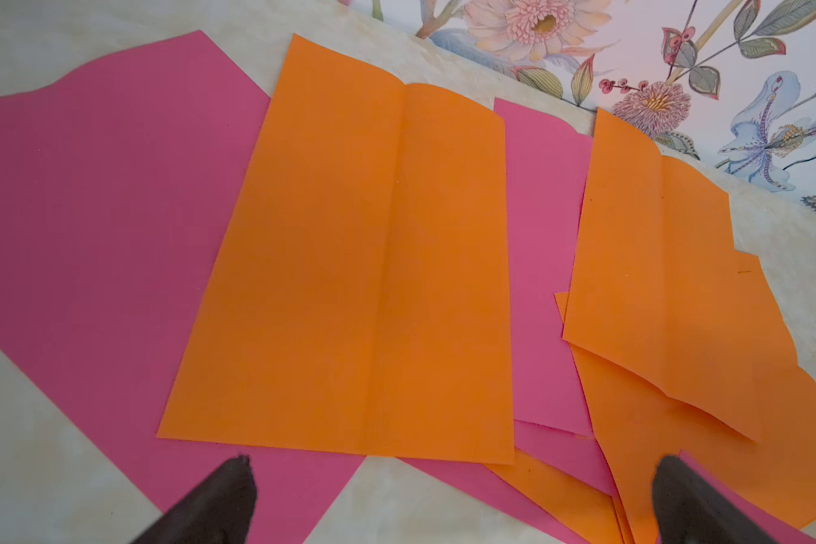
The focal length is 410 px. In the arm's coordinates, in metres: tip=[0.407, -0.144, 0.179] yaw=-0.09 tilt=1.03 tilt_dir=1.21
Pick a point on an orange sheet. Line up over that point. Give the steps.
Orange sheet: at (348, 347)
Going straight down, the gripper lands at: (336, 487)
Error right in the image: about -0.002 m
Error up in the image: about 0.075 m
Image right, in the arm's axes = (cos(yaw), sin(yaw)) = (cos(-0.09), sin(-0.09)) = (0.996, -0.090)
Image up, in the arm's axes = (-sin(yaw), cos(yaw)) = (0.090, 0.996)
Move = error right * image right + error up * image up = -0.002 * (0.996, -0.090) + 0.075 * (0.090, 0.996) = (0.005, 0.075) m
New position = tip + move = (0.407, -0.144) + (0.005, 0.075) = (0.412, -0.069) m
Distance to move = sqrt(0.005^2 + 0.075^2) = 0.075 m
Lined up before moving (within 0.02 m)? 0.075 >= 0.02, so no
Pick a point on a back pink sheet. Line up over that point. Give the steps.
Back pink sheet: at (57, 198)
Going straight down, the gripper lands at: (336, 487)
Error right in the image: about -0.176 m
Error up in the image: about 0.138 m
Image right, in the arm's axes = (cos(yaw), sin(yaw)) = (cos(-0.09), sin(-0.09)) = (0.996, -0.090)
Image up, in the arm's axes = (-sin(yaw), cos(yaw)) = (0.090, 0.996)
Move = error right * image right + error up * image up = -0.176 * (0.996, -0.090) + 0.138 * (0.090, 0.996) = (-0.163, 0.153) m
New position = tip + move = (0.407, -0.144) + (-0.163, 0.153) = (0.244, 0.009) m
Distance to move = sqrt((-0.163)^2 + 0.153^2) = 0.224 m
Lined up before moving (within 0.02 m)? 0.224 >= 0.02, so no
